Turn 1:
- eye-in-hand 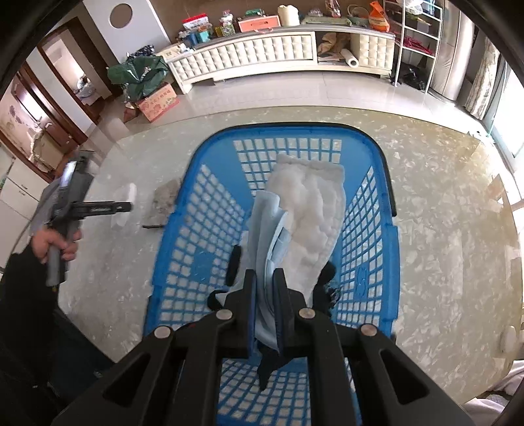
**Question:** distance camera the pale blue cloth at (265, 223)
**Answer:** Around 13.2 cm

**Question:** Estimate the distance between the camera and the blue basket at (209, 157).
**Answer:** Around 18.6 cm

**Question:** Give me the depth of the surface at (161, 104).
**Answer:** Around 124.2 cm

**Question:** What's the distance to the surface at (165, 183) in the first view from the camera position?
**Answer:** Around 37.8 cm

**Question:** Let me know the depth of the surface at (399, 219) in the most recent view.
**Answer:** Around 25.2 cm

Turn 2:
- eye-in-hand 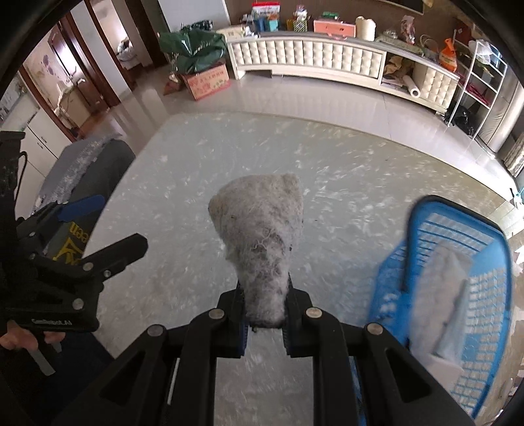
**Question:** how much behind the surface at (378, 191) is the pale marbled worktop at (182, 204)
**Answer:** Around 4.4 cm

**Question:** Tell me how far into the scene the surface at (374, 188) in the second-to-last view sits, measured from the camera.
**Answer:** Around 15.2 cm

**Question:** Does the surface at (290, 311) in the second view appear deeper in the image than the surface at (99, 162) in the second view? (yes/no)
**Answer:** No

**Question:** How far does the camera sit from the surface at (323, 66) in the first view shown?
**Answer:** Around 107.4 cm

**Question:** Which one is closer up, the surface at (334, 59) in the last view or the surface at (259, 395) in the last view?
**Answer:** The surface at (259, 395) in the last view

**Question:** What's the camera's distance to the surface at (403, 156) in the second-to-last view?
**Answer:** Around 29.1 cm

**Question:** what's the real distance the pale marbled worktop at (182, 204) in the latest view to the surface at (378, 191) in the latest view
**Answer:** Around 32.0 cm

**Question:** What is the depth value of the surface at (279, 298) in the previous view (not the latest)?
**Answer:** Around 8.7 cm

